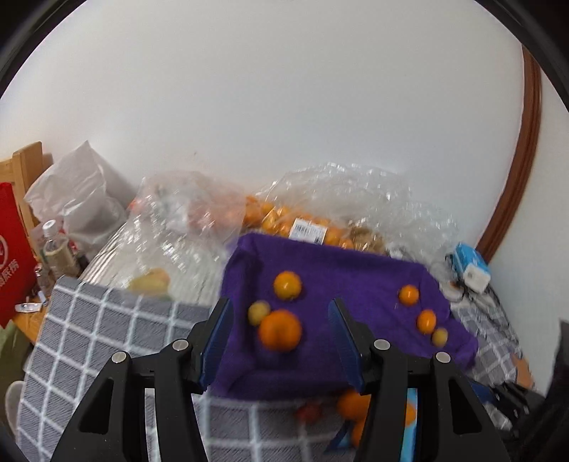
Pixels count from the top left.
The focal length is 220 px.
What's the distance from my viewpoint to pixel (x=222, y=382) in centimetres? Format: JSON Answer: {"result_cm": 13.5}
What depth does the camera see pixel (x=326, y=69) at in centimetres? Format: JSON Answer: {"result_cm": 29.8}
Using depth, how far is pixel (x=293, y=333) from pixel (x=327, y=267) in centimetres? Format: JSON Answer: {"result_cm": 15.1}
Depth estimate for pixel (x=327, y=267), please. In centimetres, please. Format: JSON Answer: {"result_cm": 32.4}
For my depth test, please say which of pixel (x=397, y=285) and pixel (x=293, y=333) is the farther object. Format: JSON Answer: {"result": "pixel (x=397, y=285)"}
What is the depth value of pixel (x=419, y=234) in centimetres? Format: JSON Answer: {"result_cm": 41.5}
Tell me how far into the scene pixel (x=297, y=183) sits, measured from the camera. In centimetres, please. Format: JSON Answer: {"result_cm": 37.2}
